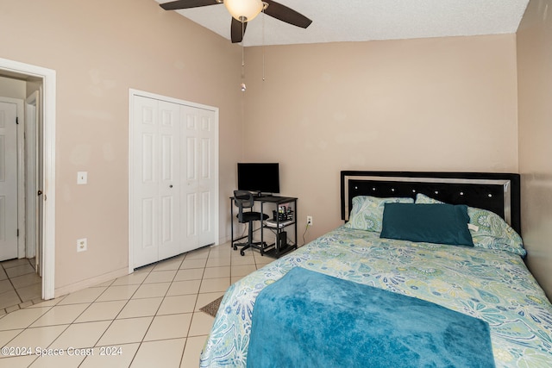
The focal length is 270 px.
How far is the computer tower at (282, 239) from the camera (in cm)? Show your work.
Edges: (282, 231), (282, 249)
Real size ≈ 25.4 cm
Apparent size = 249 - 231 = 18 px
Distance from the camera = focal length × real size / apparent size = 270 × 25.4 / 18 = 381.0 cm
